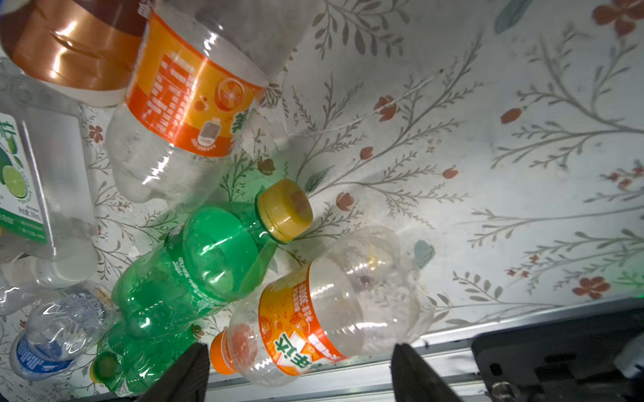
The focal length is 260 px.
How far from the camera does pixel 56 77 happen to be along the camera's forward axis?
0.396 feet

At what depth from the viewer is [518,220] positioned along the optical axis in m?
0.155

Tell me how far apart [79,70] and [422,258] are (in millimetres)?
215

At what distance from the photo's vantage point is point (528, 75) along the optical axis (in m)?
0.134

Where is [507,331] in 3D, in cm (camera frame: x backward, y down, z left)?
(-17.9, 8.0, -12.0)

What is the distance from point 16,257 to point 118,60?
210 millimetres

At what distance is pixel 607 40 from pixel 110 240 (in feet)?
1.152

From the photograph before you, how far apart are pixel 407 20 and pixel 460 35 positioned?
0.085ft

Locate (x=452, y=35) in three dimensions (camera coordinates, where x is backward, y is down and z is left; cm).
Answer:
(-13.4, -7.4, -6.2)

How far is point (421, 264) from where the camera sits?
175 mm

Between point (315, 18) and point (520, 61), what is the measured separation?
0.101 m

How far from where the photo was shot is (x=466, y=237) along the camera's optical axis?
16.4cm

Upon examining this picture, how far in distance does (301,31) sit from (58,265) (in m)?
0.259

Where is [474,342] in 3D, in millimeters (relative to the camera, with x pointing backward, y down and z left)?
(-186, 91, -103)

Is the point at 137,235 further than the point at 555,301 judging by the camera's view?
Yes

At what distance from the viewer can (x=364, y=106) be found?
151 mm

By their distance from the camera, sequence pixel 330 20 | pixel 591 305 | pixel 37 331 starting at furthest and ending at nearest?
pixel 37 331 → pixel 591 305 → pixel 330 20

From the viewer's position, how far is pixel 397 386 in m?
0.092

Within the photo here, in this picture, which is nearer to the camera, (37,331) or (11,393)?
(37,331)

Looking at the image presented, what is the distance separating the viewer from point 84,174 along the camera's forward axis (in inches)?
7.98

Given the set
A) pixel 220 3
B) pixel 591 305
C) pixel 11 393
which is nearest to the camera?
pixel 220 3

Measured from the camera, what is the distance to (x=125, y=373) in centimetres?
21.9
